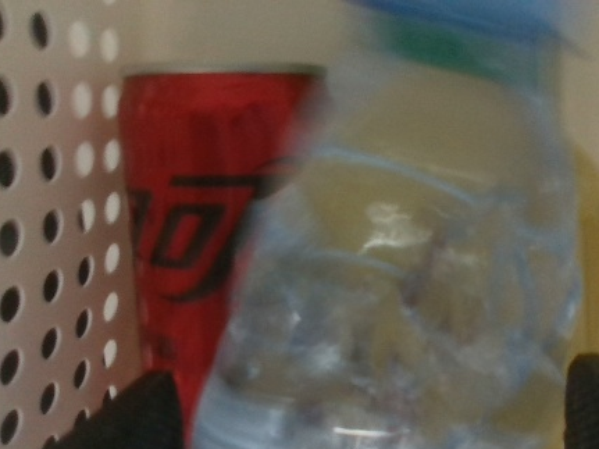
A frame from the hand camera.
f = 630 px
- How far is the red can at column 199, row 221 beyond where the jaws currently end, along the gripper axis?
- 5.0 cm
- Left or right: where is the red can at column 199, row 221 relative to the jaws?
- left
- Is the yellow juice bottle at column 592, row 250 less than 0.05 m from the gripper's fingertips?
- no
